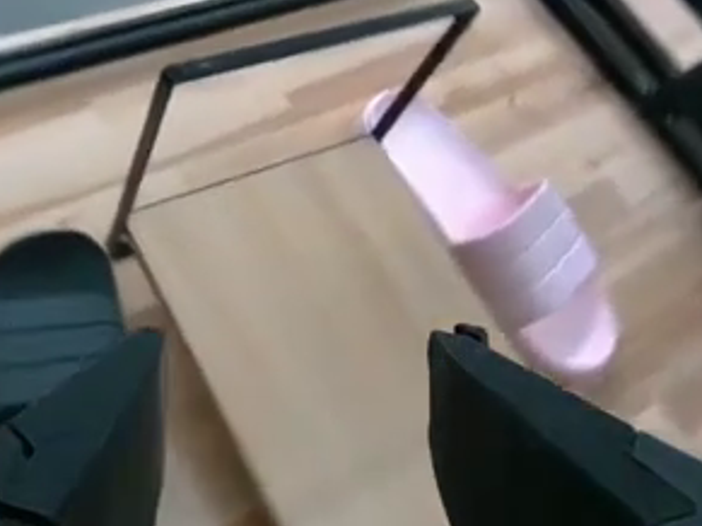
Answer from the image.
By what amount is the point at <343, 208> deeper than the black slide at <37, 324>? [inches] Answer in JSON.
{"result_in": 4.7}
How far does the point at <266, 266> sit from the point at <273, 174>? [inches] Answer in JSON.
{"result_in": 2.7}
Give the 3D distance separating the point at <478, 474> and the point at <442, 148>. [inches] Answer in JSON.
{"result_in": 21.3}
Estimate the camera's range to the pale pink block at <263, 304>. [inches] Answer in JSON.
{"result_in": null}
